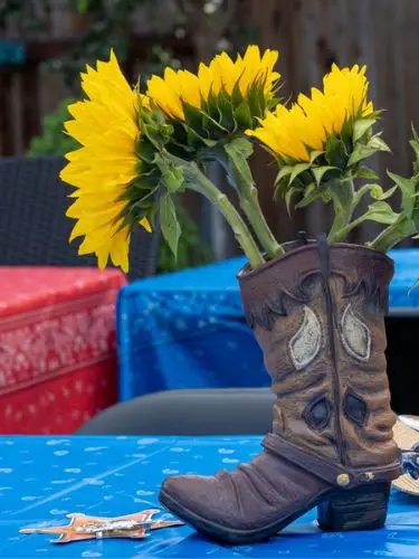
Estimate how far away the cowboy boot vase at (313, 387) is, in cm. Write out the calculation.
Opposite edges: (289, 244), (287, 526)
Physical span: about 20.6 cm
Span in the image = sqrt((289 - 287)^2 + (526 - 244)^2) = 282 px
Focal length: about 2580 px
Distance = focal length * physical span / span in the image = 2580 * 20.6 / 282 = 188.5 cm
